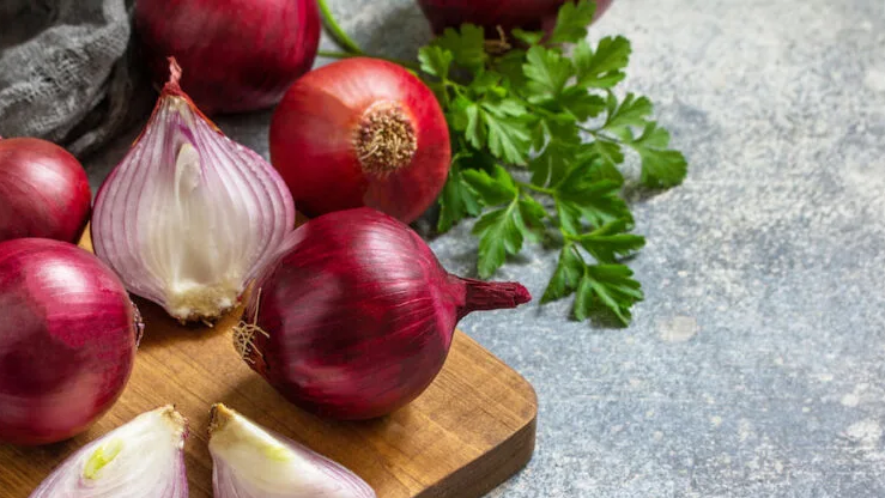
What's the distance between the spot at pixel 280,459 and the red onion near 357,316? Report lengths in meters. about 0.053 m
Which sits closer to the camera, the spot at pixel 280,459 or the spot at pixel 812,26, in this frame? the spot at pixel 280,459
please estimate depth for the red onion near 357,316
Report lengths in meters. about 0.693 m
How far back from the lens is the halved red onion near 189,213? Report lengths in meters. about 0.741 m
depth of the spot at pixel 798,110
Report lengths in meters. about 0.914 m
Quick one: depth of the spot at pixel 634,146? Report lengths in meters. about 0.852 m
